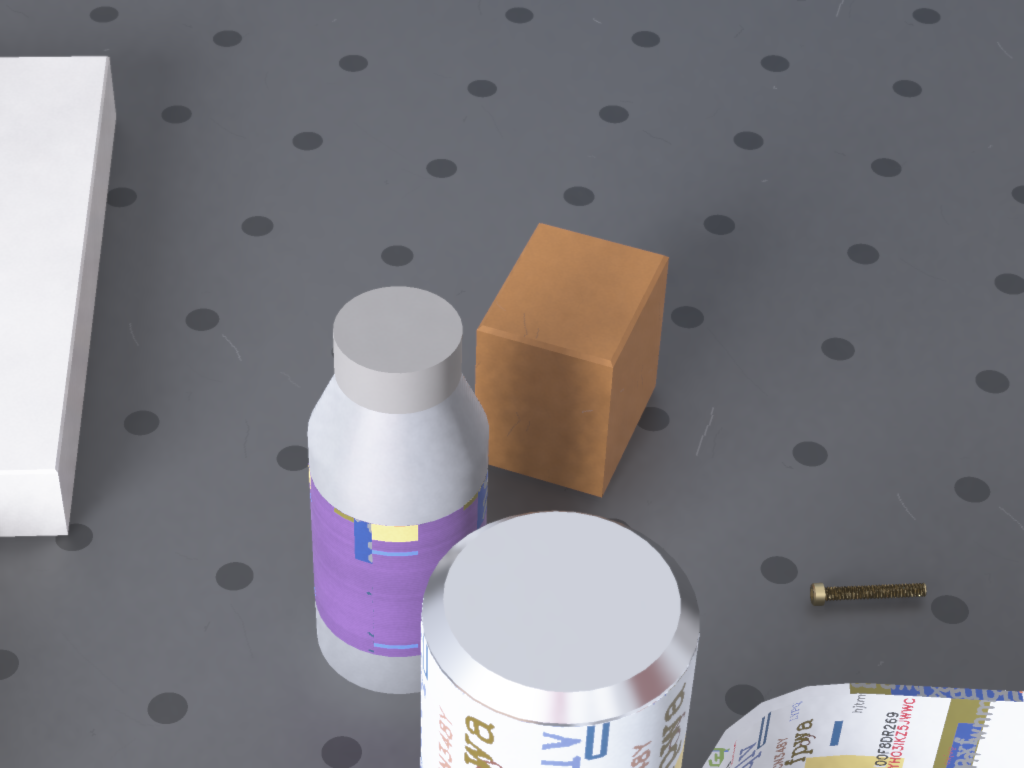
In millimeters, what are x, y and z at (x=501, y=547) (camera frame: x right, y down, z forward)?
(-2, 32, 425)

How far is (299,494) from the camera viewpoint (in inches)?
24.30

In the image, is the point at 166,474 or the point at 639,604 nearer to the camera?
the point at 639,604

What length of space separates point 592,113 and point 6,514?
10.23 inches

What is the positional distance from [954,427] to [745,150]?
0.140m

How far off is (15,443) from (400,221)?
6.49 inches

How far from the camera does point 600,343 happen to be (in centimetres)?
58.9

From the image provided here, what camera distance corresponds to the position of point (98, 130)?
0.694 meters

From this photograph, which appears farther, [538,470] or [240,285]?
[240,285]

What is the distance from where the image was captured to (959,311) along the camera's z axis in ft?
2.239

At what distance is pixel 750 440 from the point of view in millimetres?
638

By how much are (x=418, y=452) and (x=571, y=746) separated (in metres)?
0.124

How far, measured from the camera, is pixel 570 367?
589 mm

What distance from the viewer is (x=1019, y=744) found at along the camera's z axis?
1.736 feet

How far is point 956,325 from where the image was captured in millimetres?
678

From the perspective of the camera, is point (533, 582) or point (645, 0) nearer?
point (533, 582)

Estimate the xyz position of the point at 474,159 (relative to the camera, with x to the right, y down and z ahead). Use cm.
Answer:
(-1.2, -7.5, 73.0)
